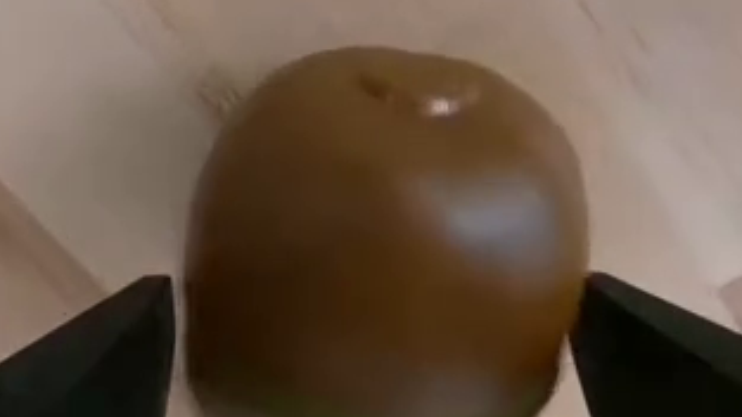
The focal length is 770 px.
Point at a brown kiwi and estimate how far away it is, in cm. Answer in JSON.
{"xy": [382, 221], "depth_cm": 8.8}
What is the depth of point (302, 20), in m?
0.110
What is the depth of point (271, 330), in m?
0.091
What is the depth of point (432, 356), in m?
0.088
